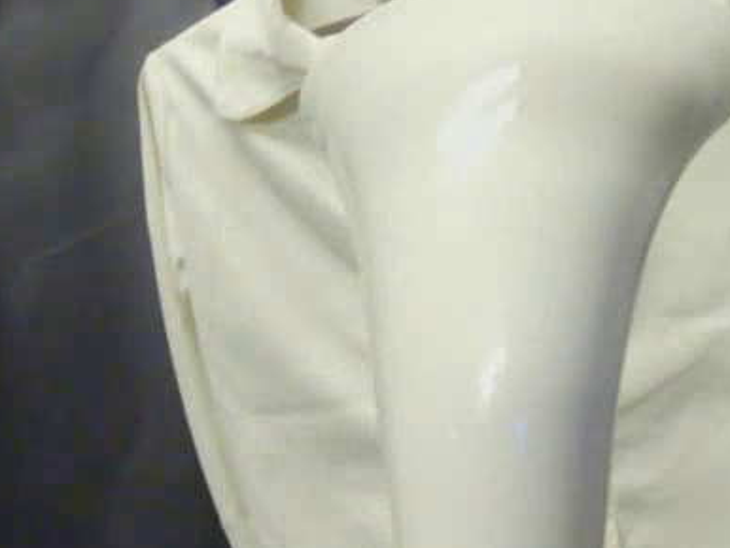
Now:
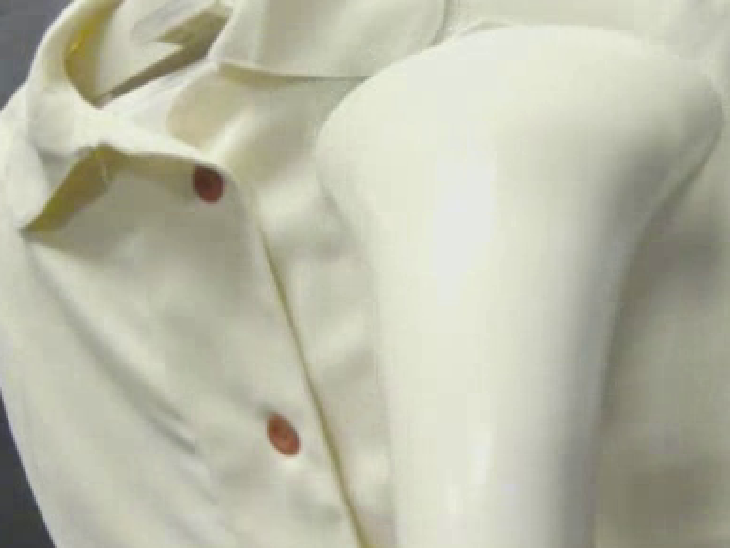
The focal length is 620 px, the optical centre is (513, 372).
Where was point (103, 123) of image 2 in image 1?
[331, 57]
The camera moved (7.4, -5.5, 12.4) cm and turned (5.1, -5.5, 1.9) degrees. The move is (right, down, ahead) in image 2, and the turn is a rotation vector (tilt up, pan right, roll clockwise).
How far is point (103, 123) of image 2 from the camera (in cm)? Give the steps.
In image 1: (331, 57)
Lens distortion: too large to triangulate
Depth ≈ 16.7 cm
